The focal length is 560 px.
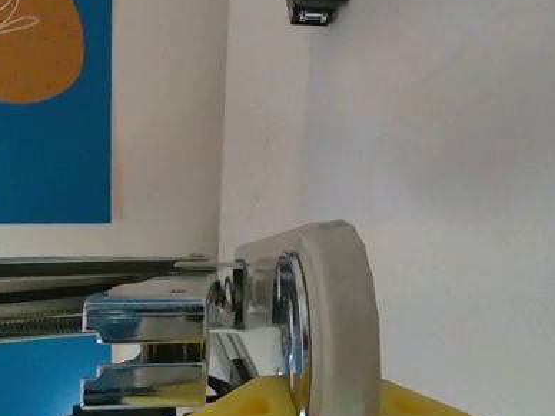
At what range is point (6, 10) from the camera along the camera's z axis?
0.65 meters

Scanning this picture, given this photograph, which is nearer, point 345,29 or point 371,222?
point 371,222

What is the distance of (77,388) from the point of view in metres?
0.74

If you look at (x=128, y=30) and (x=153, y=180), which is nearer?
(x=128, y=30)

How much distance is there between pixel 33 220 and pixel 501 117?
63.8 cm

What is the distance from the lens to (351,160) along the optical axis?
1.022 ft

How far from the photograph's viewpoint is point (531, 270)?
172 mm

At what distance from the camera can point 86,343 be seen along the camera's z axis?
72.6cm

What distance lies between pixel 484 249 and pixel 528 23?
78 millimetres

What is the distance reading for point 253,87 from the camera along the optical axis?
1.749 feet

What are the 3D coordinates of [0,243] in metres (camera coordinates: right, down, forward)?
(-0.329, 0.043, 0.700)

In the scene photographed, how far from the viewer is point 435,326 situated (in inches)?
8.93

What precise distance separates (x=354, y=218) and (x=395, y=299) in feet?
0.20

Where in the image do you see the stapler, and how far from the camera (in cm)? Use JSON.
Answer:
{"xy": [334, 322], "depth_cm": 7.5}

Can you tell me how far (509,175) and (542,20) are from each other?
50 mm

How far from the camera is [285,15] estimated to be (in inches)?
17.12

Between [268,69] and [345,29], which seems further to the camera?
[268,69]

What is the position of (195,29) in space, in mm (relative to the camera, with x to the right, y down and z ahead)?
(-102, -224, 714)
